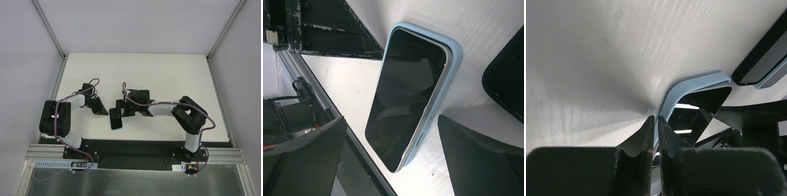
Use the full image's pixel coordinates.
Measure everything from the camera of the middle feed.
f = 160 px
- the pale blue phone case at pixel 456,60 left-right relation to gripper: Right.
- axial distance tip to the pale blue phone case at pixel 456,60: 0.025 m.
